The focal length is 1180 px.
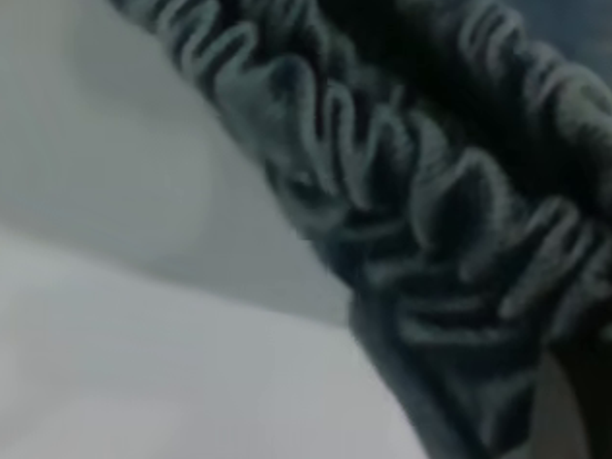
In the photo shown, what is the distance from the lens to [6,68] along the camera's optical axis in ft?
0.917

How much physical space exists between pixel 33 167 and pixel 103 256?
35mm

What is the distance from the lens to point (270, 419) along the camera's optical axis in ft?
1.202

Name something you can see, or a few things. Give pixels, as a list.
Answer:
- waistband (397, 128)

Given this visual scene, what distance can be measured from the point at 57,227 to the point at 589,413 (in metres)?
0.212

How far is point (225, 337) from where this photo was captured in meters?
0.348

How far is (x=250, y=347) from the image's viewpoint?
35.4 cm

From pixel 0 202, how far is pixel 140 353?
2.59 inches

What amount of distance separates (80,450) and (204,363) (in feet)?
0.141

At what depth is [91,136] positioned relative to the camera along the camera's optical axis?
0.300 metres

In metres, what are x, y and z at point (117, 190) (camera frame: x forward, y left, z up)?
(0.310, 0.050, 0.010)

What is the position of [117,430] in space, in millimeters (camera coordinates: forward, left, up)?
(336, 53, -57)

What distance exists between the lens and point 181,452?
13.85 inches

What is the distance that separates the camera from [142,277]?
32.5cm

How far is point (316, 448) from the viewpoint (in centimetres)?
38.1
